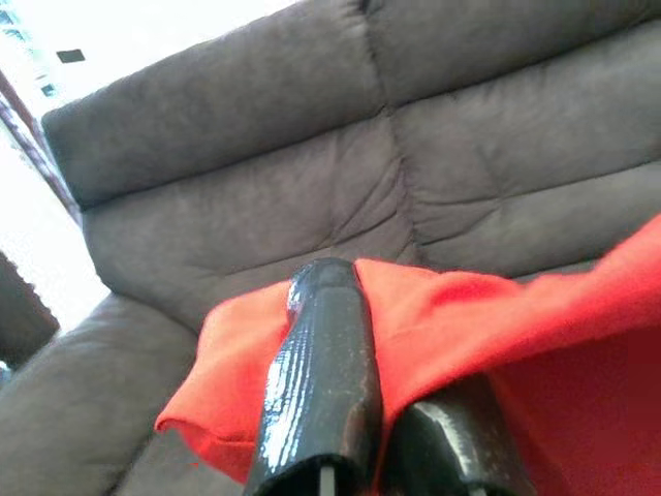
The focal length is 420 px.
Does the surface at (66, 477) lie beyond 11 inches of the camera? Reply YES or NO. YES
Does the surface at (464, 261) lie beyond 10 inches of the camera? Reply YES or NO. YES
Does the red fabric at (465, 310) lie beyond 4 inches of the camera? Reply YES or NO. NO
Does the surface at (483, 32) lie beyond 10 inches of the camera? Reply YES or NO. YES
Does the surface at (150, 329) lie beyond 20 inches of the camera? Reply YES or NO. YES
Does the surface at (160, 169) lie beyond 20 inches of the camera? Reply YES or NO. YES
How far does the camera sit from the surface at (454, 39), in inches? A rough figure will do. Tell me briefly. Roughly 24 inches from the viewpoint.
